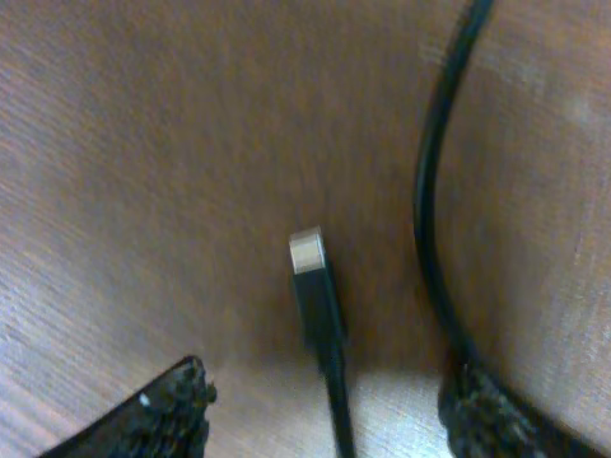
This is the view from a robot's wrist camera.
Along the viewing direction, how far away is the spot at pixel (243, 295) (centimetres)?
10.8 centimetres
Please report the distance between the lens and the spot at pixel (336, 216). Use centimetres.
10.3 centimetres
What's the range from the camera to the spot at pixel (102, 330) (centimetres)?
11.5 centimetres
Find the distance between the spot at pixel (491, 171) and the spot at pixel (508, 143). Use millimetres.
8 millimetres
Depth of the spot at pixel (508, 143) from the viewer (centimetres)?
9.5 centimetres
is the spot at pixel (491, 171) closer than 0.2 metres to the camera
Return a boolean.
True
